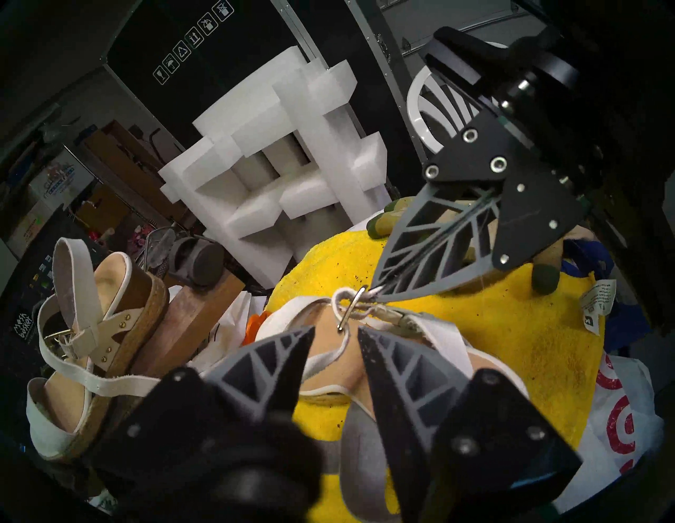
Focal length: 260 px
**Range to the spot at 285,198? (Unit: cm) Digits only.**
91.0

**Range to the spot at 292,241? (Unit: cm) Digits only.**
133.0

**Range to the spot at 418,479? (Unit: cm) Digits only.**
5.5

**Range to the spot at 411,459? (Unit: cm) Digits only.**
6.1

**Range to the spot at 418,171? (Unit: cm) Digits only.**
108.9

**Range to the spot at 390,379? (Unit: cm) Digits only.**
8.3

